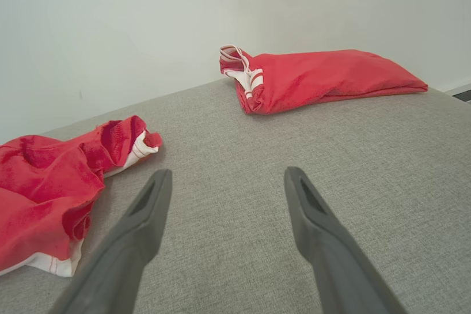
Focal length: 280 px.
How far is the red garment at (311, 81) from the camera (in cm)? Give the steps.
Real size: about 22.5 cm
Endpoints: (235, 79), (426, 86)
Apparent size = sqrt((426 - 235)^2 + (86 - 79)^2) = 191 px
Distance = focal length * real size / apparent size = 280 * 22.5 / 191 = 33.0 cm
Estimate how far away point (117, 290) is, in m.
0.065
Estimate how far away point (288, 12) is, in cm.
58.8
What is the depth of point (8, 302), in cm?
18.2
